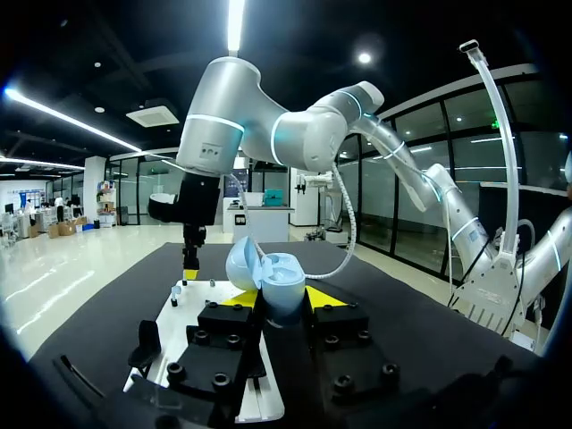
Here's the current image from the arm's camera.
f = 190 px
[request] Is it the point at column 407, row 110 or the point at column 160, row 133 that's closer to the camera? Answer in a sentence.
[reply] Comparing the point at column 407, row 110 with the point at column 160, row 133, the nearer to the camera is the point at column 407, row 110.
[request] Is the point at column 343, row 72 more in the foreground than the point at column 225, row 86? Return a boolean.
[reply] false
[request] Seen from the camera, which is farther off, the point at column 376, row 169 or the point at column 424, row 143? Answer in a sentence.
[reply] Out of the point at column 376, row 169 and the point at column 424, row 143, the one further from the camera is the point at column 376, row 169.
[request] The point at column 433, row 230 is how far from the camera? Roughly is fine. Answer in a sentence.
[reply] The distance from the camera to the point at column 433, row 230 comes out to 6 ft.
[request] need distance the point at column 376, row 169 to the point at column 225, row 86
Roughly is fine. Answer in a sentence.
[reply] In the real scene, the point at column 376, row 169 and the point at column 225, row 86 are separated by 11 ft, point to point.
